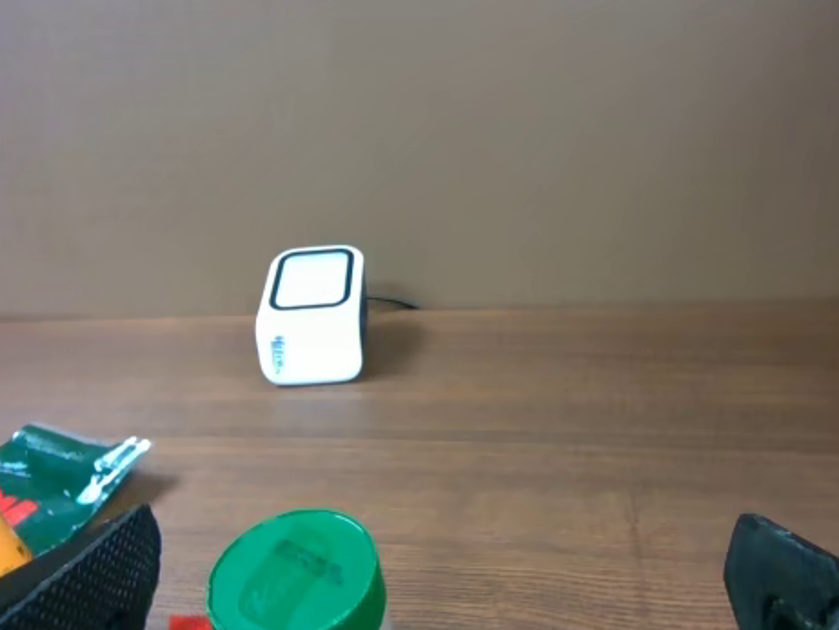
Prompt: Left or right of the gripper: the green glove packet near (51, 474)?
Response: Left

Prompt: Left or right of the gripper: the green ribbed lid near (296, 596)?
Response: Left

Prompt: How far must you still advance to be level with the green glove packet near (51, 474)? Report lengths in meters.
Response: 0.249 meters

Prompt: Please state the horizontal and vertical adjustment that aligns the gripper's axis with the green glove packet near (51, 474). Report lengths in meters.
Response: Left by 0.271 meters; down by 0.189 meters

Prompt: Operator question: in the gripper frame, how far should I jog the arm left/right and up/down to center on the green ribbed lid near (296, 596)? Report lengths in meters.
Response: Left by 0.054 meters; down by 0.107 meters

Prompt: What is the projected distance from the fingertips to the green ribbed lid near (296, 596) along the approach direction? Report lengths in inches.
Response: 3.2 inches

